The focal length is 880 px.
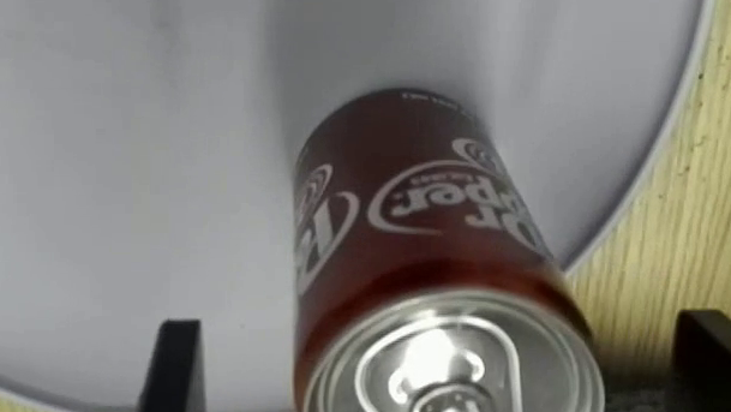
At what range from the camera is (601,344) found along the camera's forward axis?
28.1 centimetres

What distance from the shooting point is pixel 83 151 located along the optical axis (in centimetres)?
24.2

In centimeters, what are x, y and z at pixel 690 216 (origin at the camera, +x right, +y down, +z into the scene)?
(9.3, 0.4, 26.5)

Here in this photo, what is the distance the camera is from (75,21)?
228mm

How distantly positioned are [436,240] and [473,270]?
10 mm

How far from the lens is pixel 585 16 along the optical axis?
234mm

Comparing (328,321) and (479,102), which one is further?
(479,102)

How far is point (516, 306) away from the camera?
0.498ft

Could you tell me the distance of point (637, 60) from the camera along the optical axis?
0.236 metres

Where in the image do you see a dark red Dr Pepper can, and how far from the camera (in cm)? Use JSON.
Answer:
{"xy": [415, 191], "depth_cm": 17.7}

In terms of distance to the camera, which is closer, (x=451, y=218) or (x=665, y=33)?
(x=451, y=218)

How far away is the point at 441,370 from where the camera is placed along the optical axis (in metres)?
0.156

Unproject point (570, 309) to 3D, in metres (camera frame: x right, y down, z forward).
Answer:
(0.036, 0.018, 0.159)

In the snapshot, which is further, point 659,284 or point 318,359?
point 659,284

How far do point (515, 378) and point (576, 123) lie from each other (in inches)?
4.17

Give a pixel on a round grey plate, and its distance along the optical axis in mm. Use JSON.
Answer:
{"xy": [1, 131], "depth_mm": 238}

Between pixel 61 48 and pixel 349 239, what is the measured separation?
10.9 centimetres

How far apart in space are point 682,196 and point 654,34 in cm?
5.3

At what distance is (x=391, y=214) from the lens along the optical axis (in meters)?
0.172
